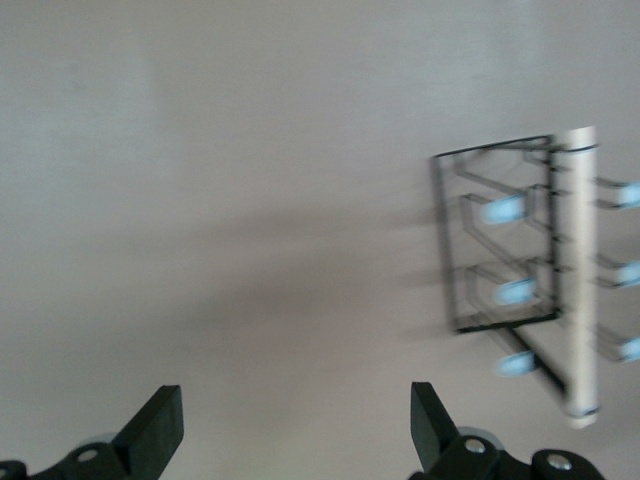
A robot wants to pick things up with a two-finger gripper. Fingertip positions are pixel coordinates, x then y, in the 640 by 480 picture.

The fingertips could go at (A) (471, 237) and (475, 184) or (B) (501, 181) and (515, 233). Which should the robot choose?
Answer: B

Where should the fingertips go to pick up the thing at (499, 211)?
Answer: [[505, 188], [505, 227]]

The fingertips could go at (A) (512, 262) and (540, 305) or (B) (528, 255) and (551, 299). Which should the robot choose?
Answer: A

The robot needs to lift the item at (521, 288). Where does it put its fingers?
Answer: [[518, 259], [525, 315]]

